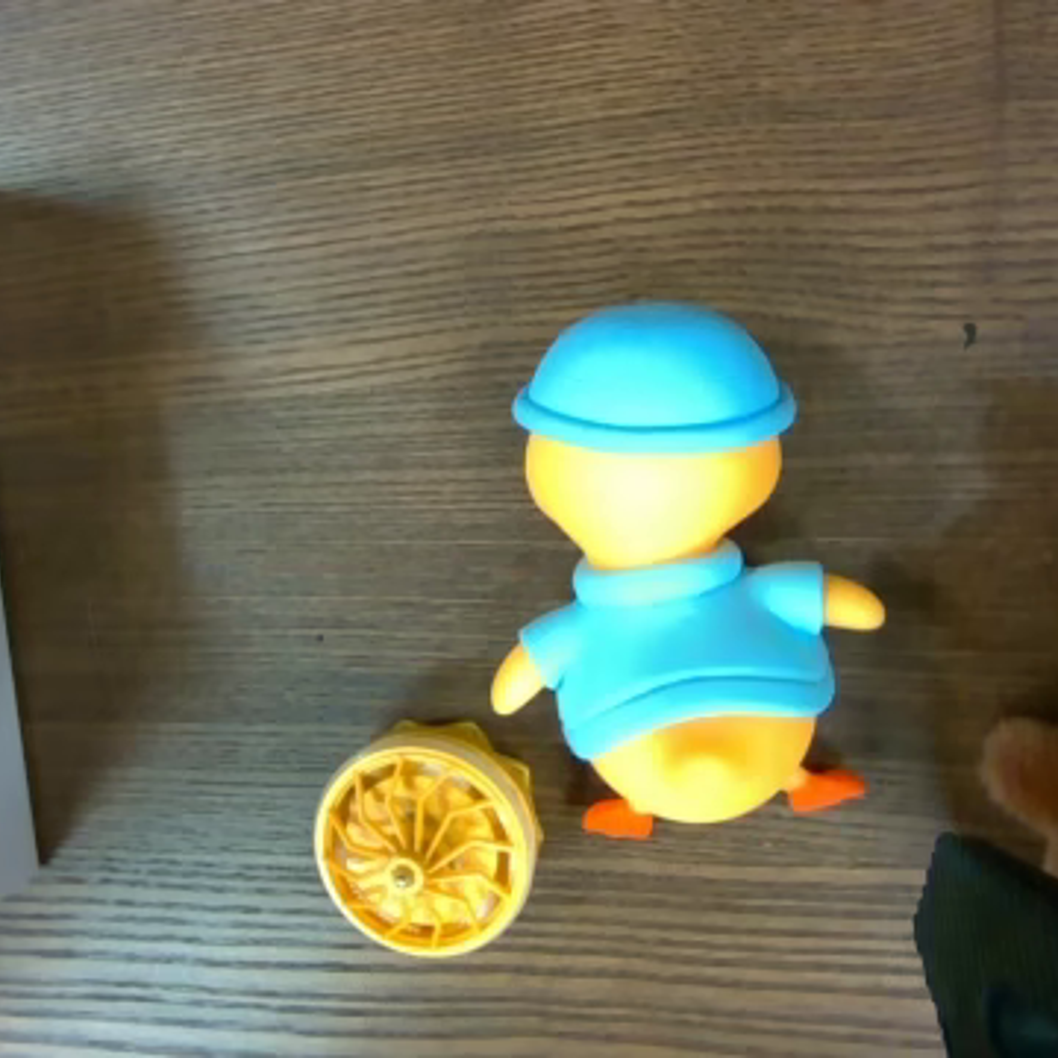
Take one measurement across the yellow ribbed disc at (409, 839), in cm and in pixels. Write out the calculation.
Actual span ≈ 5.1 cm
Endpoints: (315, 839), (542, 839)
Span in pixels = 542 − 315 = 227 px
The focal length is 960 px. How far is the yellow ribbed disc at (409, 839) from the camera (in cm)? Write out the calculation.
Distance from the camera = focal length × actual span ÷ span in pixels = 960 × 5.1 ÷ 227 = 21.6 cm
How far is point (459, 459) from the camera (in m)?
0.229
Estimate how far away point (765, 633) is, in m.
0.181
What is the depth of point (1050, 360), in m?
0.200
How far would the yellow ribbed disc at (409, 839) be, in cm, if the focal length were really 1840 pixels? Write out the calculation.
Distance from the camera = focal length × actual span ÷ span in pixels = 1840 × 5.1 ÷ 227 = 41.3 cm
